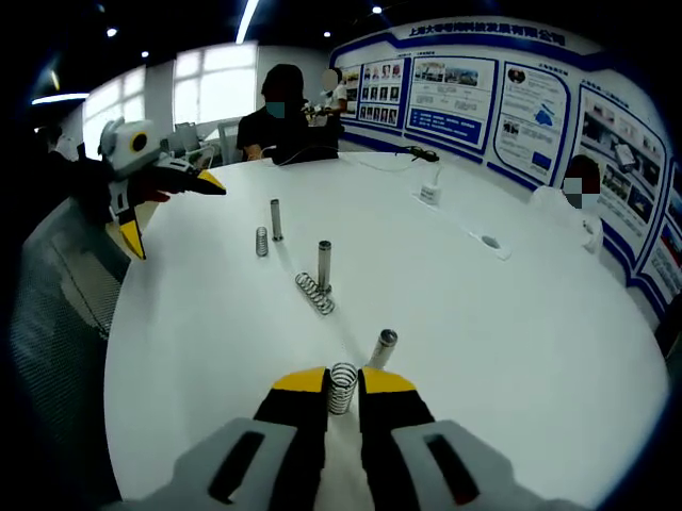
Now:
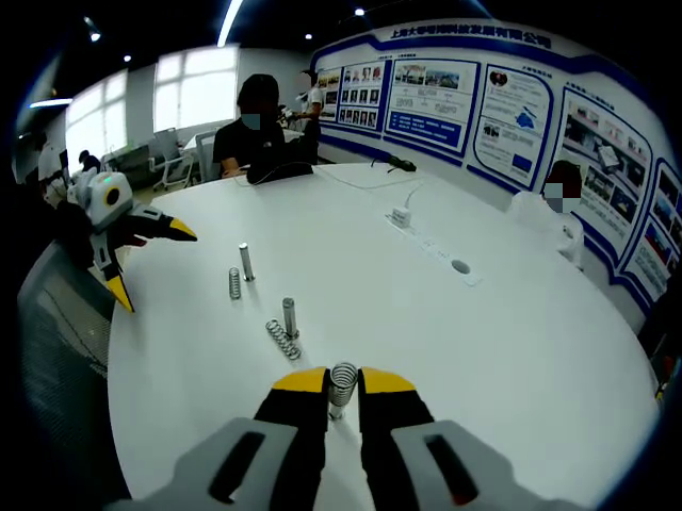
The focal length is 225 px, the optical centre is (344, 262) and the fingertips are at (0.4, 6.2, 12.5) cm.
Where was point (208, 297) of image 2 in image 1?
[231, 256]
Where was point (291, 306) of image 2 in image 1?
[327, 248]
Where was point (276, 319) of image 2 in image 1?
[307, 272]
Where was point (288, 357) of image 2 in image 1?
[320, 311]
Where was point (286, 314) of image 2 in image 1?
[320, 258]
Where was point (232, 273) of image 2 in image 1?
[260, 231]
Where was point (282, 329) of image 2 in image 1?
[314, 281]
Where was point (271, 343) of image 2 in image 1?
[300, 297]
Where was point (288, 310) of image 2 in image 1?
[323, 253]
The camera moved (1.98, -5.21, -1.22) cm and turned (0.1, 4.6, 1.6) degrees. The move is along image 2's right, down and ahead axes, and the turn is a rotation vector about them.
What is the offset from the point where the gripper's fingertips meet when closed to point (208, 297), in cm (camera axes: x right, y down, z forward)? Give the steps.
Match in image 1: (231, 256)
Lens distortion: too large to triangulate
Estimated depth ≈ 26.6 cm
Right of the camera ≈ -18.7 cm
Down from the camera ≈ 4.8 cm
From the fingertips = (right, down, depth) - fingertips = (-18.7, 4.8, 26.6) - (0.4, 6.2, 12.5) = (-19.1, -1.4, 14.1) cm
If I closed now, would that point be between the fingertips? no
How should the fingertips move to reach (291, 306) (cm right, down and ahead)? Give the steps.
Match in image 1: (327, 248)
Lens distortion: small
Corrected for the turn = (327, 248) rotated by (-0.1, -4.6, -1.6) degrees = (308, 249)
Shift in y = 249 - 306 = -57 px
Pixels from centre = 249 - 262 = -13 px
Depth = (focal length · move down - pixels from centre · move ahead) / shift = (225 · (-5.21) - (-13) · (-1.22)) / (-57) = (-1172.25 - 15.86) / (-57) = -1188.11 / (-57) = 20.8 cm
Right of the camera ≈ -5.1 cm
Down from the camera ≈ 4.2 cm
From the fingertips = (right, down, depth) - fingertips = (-5.1, 4.2, 20.8) - (0.4, 6.2, 12.5) = (-5.5, -2.0, 8.3) cm
If I closed now, would that point be between the fingertips? no
